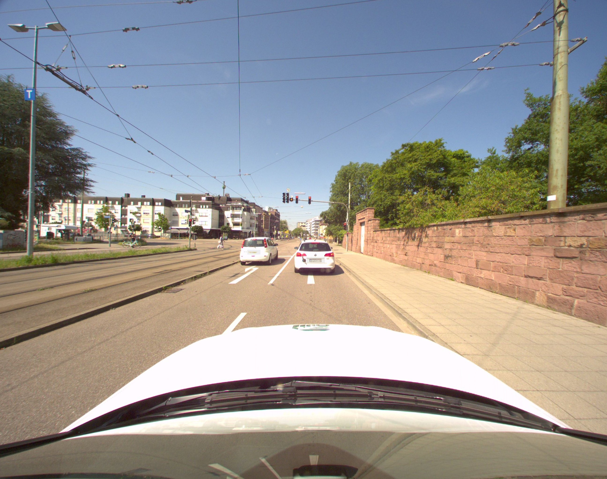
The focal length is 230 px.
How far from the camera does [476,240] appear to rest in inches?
251

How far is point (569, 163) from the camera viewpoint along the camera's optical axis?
15892 millimetres

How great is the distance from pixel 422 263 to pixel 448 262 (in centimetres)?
178

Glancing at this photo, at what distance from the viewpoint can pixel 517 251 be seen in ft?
16.8

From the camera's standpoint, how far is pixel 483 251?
6.15m

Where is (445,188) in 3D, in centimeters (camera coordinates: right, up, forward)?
(1293, 457, 2128)

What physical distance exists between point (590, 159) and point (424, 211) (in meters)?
15.4

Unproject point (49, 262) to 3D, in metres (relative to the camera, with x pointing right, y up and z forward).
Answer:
(-11.23, -1.03, 9.88)

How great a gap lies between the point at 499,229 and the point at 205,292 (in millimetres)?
7930

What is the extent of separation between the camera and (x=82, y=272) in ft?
28.5

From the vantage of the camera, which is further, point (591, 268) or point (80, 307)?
point (80, 307)

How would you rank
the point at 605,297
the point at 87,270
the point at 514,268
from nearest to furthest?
the point at 605,297
the point at 514,268
the point at 87,270

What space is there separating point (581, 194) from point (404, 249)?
55.0 feet

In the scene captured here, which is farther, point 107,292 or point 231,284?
point 231,284

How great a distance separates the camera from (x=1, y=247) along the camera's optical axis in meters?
16.6

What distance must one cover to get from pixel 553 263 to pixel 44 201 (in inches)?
1857

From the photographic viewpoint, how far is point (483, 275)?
20.1ft

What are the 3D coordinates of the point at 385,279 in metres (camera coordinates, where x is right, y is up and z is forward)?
(2.61, -1.37, 7.60)

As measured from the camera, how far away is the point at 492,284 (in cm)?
581

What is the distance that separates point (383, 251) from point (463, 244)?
769 cm

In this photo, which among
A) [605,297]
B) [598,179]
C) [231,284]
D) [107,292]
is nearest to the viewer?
[605,297]

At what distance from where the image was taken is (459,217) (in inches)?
329

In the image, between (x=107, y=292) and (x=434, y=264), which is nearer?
(x=107, y=292)
